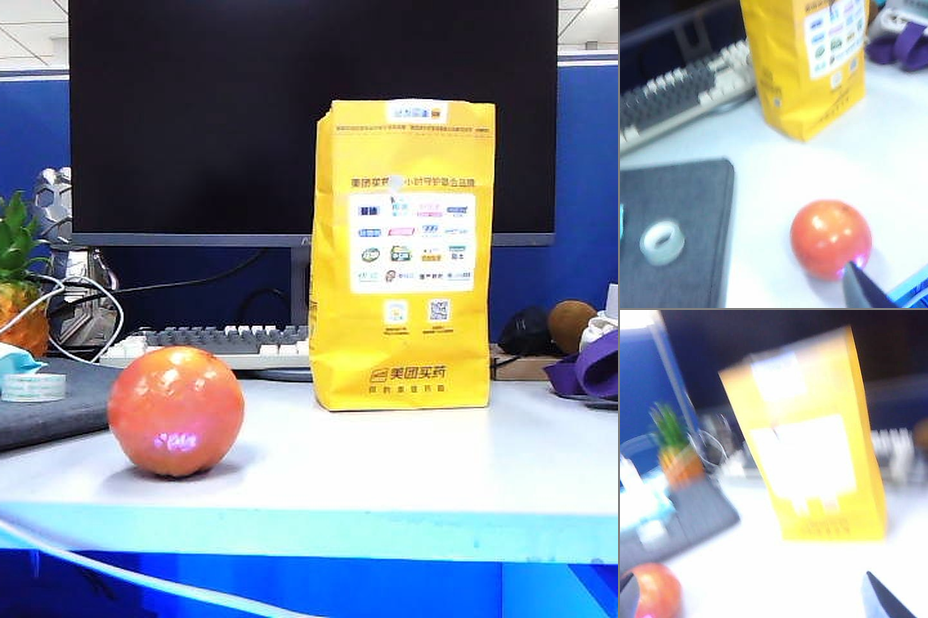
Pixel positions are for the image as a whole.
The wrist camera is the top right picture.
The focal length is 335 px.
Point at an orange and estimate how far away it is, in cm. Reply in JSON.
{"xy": [830, 237], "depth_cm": 29.9}
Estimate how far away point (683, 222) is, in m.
0.409
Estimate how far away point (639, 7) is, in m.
0.524
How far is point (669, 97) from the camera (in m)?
0.619
